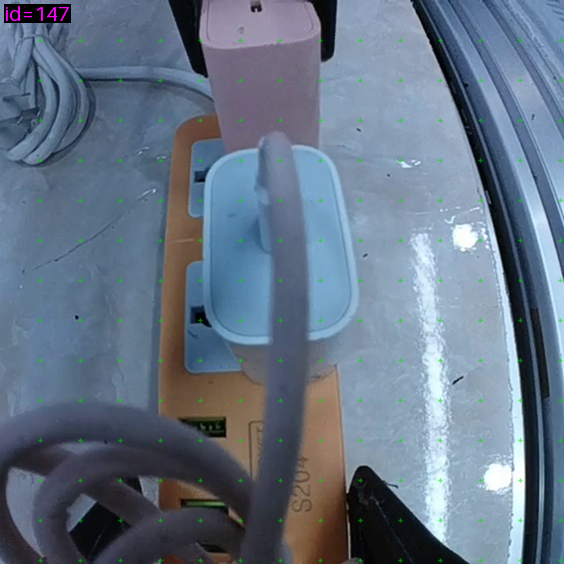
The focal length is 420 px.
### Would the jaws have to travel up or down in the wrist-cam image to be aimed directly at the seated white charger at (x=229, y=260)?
Up

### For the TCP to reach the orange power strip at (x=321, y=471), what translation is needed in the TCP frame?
Right: 1.9 cm; up: 0.2 cm; forward: 0.3 cm

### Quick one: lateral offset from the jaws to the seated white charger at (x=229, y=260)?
Left: 0.3 cm

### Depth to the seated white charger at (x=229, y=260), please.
7.3 cm

